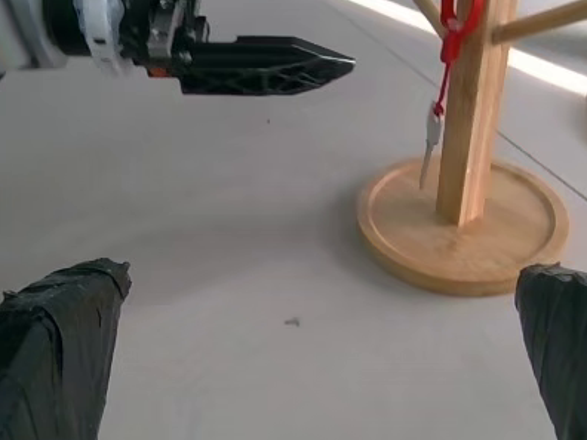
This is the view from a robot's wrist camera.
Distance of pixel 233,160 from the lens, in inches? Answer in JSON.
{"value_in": 17.4}
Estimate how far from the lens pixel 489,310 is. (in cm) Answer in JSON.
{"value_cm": 31.7}
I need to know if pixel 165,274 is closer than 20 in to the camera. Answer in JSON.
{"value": true}
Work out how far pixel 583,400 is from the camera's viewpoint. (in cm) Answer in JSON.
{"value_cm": 8.2}
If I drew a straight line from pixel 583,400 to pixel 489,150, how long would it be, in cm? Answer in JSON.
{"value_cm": 26.4}
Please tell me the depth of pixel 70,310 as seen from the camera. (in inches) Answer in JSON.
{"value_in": 3.0}
